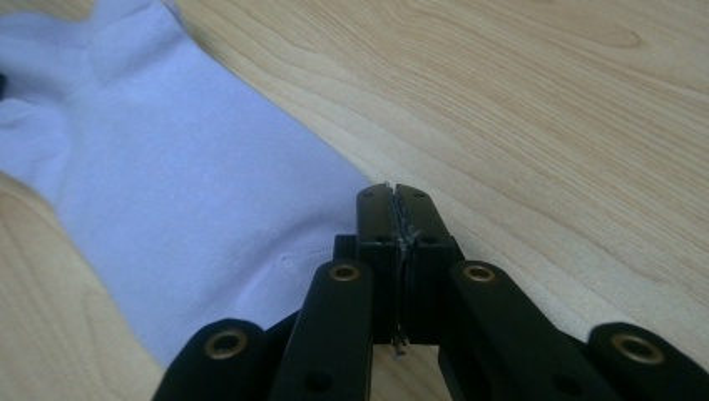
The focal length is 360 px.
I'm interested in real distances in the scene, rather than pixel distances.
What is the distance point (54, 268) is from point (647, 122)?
0.232 metres

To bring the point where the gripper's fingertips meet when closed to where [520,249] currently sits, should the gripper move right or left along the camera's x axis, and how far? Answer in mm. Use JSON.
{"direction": "right", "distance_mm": 50}

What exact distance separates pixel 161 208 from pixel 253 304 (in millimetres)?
46

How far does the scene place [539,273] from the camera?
124 millimetres

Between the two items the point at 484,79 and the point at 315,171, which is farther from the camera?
the point at 484,79

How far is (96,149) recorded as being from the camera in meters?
0.128

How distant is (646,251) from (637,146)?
0.043 m

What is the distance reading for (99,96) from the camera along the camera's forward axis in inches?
5.18

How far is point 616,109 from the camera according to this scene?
147 mm

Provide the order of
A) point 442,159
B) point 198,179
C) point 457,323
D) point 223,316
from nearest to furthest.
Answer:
point 457,323, point 223,316, point 198,179, point 442,159

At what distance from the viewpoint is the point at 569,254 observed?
0.412 ft

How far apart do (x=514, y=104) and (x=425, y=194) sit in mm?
79

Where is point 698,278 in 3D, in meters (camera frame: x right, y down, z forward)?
(0.117, 0.026, 0.122)

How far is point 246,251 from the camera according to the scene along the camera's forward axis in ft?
0.346

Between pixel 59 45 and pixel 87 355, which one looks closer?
pixel 87 355

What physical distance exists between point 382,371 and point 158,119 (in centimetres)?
11.6

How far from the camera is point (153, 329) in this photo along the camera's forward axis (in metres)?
0.103

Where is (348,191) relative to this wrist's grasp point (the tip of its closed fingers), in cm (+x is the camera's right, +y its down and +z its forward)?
(-1.0, -1.2, 0.6)

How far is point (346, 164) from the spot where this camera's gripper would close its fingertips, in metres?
0.036

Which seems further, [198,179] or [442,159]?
[442,159]

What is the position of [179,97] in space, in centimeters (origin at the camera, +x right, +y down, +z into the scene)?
(-6.4, -3.8, 13.3)

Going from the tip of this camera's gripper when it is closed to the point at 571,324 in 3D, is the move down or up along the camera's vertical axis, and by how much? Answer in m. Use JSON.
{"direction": "down", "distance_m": 0.032}

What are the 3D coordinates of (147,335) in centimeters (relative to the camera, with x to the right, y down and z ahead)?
(-6.1, 4.0, 10.8)

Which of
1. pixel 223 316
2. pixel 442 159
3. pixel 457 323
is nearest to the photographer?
pixel 457 323

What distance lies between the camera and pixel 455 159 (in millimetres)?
140

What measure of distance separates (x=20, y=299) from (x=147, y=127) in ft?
0.241

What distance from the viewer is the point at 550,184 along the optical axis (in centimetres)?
13.5
